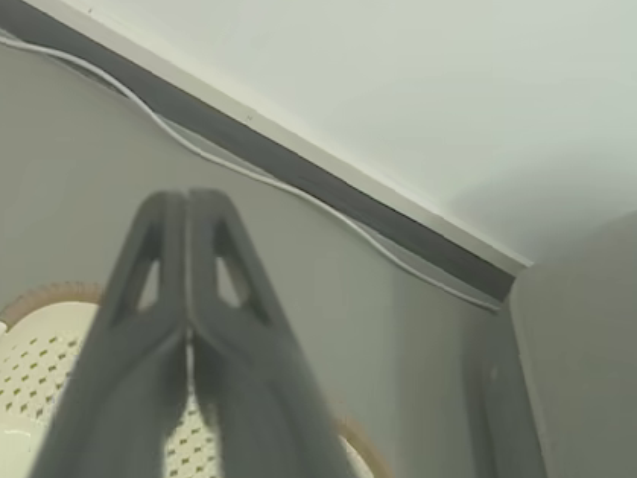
Query: What is the distance between point [60, 325] and point [333, 168], measured point to point (centimeters)?
Result: 46 centimeters.
Query: Tell me how far it is between point [151, 168] and point [348, 206]. Report lengths in centimeters.
Result: 26 centimeters.
Query: Point [540, 423] — depth (centimeters)?
Result: 71 centimeters.
